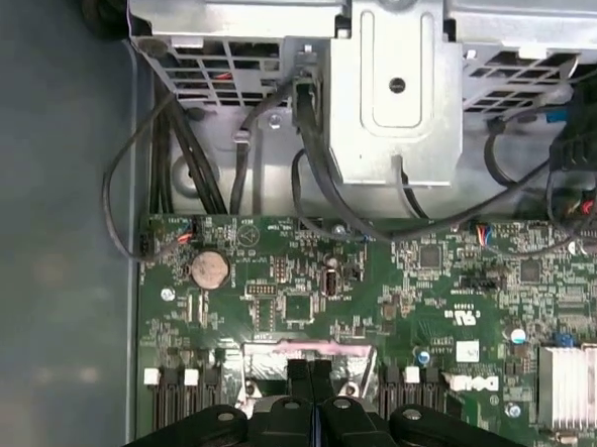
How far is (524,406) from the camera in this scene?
0.751 feet

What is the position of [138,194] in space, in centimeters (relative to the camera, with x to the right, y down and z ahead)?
(-8.8, -1.6, 21.9)

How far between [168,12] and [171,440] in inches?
5.41

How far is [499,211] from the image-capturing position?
0.239m

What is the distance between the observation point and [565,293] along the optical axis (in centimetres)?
23.1

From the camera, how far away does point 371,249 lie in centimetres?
22.6

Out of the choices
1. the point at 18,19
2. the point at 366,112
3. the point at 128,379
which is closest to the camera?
the point at 18,19

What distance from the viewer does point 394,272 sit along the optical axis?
22.6 centimetres

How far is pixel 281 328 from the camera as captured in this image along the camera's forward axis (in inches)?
8.74

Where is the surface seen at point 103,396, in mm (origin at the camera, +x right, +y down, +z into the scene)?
(-90, 80, 181)

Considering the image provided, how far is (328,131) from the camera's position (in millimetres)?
144

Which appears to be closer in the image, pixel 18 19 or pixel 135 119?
pixel 18 19

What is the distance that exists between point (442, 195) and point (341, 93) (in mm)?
125

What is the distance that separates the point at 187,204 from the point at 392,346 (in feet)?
0.470

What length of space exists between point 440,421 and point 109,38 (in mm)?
193

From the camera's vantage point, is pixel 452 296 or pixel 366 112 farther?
pixel 452 296

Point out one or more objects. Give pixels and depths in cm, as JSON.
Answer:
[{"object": "drive cage", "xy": [401, 87], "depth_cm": 14.5}]

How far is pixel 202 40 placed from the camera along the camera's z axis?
0.481 ft
